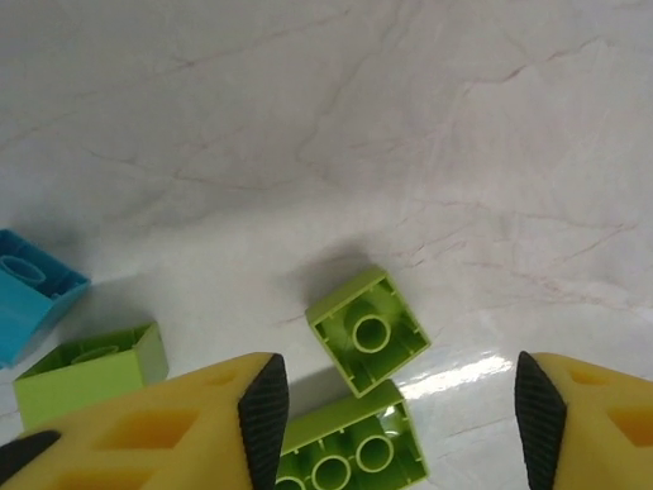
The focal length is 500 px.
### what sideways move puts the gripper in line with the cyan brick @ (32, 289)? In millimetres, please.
101 left

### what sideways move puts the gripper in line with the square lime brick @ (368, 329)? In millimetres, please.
11 left

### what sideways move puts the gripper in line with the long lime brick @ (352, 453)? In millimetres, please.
16 left

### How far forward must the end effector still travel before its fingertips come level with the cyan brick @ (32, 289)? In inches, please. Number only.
1.7

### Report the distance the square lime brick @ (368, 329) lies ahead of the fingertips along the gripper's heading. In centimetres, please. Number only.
7.0

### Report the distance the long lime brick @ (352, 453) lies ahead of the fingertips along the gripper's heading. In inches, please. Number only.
1.8

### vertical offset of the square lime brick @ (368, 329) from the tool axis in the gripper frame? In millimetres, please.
50 down

